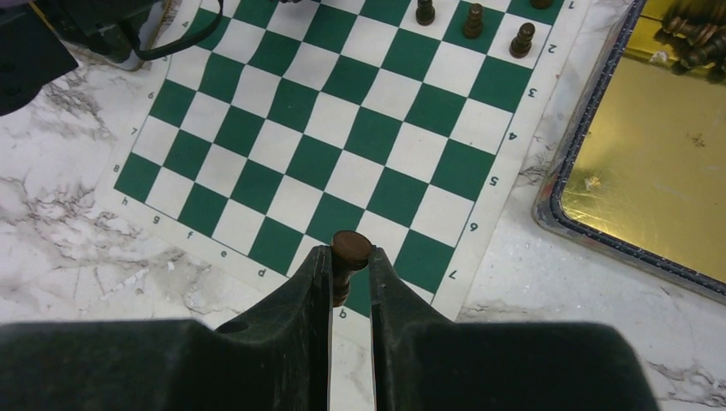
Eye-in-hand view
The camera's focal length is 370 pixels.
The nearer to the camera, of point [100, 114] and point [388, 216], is point [388, 216].
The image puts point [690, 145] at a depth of 25cm.
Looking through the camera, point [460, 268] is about 27cm away.
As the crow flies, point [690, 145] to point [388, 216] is 21cm.
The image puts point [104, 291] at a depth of 33cm.
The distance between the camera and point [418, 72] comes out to 30cm.
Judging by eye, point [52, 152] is 36cm from the camera.
